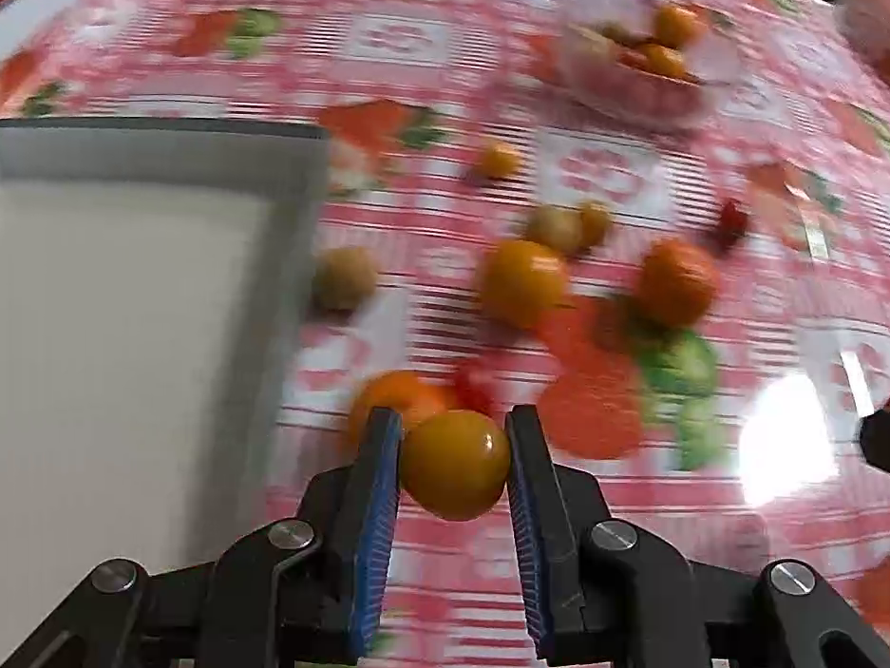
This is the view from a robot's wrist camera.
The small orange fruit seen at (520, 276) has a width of 3.4 centimeters.
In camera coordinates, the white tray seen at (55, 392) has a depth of 19.3 centimeters.
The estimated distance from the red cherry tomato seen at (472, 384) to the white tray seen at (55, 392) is 16.7 centimeters.
